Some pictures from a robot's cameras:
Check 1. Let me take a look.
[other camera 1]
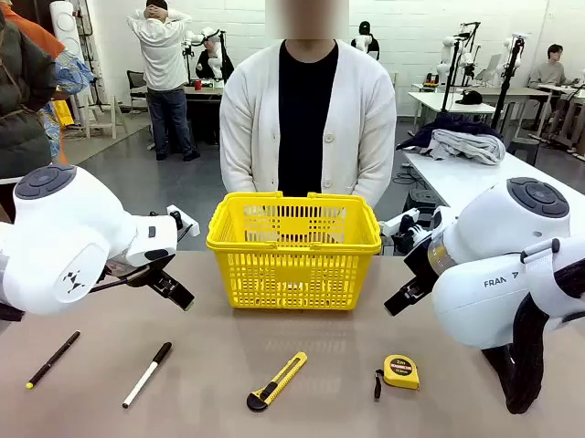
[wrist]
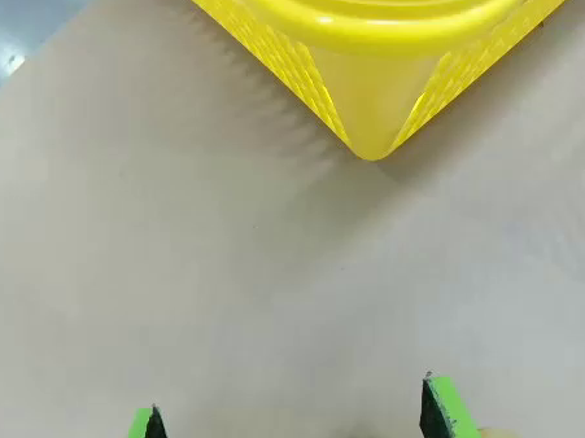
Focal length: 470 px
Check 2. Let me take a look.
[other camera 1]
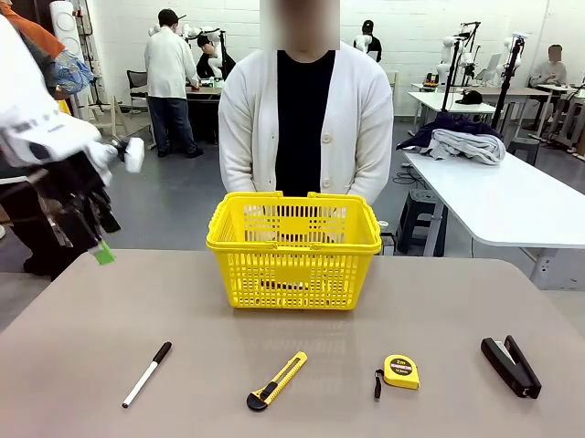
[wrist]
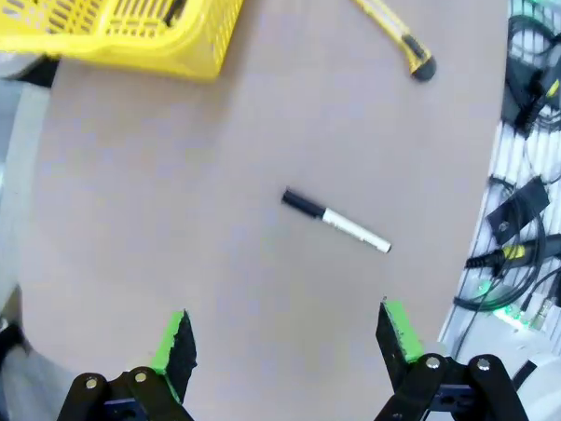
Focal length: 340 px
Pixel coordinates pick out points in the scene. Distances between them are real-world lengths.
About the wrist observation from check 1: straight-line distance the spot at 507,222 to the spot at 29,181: 29.6 centimeters
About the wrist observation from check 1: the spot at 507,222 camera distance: 23.8 centimeters
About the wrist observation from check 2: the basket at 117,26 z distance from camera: 35.8 centimeters
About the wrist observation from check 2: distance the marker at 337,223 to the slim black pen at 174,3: 33.4 centimeters
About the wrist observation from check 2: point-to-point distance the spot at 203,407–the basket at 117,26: 52.7 centimeters
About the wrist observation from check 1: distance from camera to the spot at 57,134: 28.1 centimeters
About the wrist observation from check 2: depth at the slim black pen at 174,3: 34.7 centimeters
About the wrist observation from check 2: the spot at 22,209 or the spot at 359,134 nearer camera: The spot at 359,134
